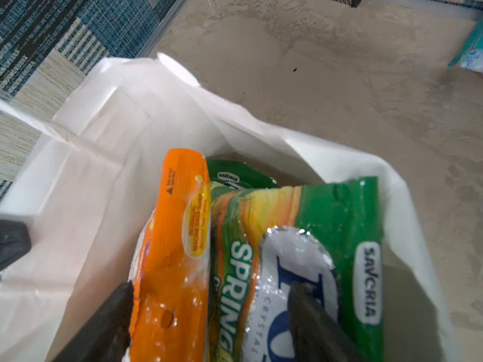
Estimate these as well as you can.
If the camera panned left, would the white paper bag near (139,110)'s distance from the centre of the view grow? No
Does hugging the left side of the frame give less or more clearance from the orange packet near (168,353) than hugging the right side? Less
Would turning the camera to the right make the orange packet near (168,353) drift toward the edge of the frame? Yes
